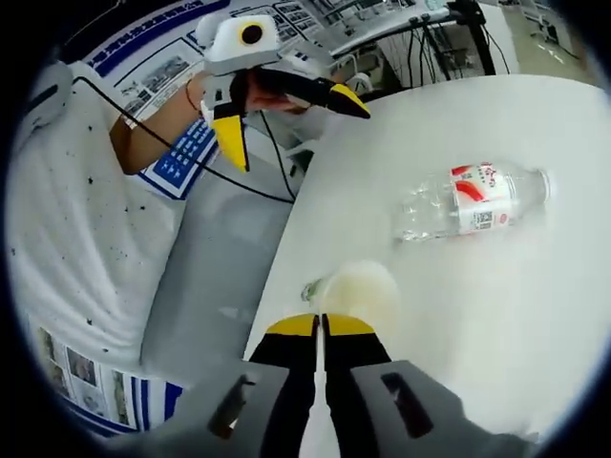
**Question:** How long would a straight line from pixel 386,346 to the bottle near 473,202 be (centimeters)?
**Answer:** 14.7 centimeters

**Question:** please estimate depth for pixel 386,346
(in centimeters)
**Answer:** It's about 15.4 centimeters away.

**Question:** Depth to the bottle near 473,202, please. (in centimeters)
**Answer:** 12.0 centimeters, roughly.

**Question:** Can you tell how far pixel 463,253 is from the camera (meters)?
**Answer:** Depth: 0.151 meters.

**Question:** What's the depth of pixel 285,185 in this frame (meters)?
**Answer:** Pixel 285,185 sits about 0.370 meters away.

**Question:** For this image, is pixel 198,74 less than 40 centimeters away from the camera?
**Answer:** Yes.

